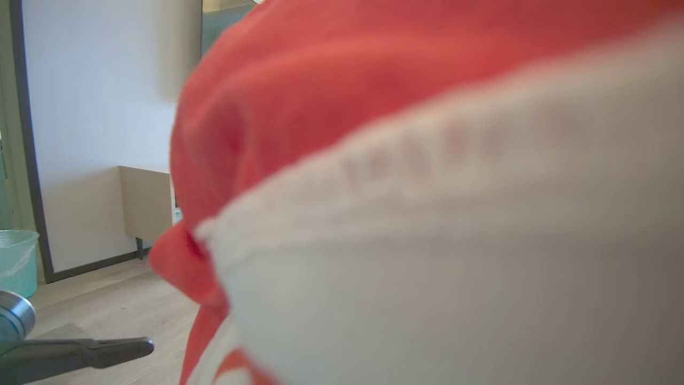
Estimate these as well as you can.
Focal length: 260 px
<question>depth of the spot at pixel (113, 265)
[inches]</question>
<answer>Maybe 51.4 in.</answer>
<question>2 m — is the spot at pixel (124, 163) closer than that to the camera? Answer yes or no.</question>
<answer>Yes.</answer>
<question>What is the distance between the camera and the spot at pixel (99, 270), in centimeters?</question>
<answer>123.6 cm, roughly.</answer>
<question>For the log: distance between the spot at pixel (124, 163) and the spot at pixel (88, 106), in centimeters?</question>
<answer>My estimate is 29.5 cm.</answer>
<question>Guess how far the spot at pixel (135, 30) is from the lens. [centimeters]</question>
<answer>It's 127.6 cm away.</answer>
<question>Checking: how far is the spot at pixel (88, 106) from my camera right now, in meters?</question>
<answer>It's 1.163 m away.</answer>
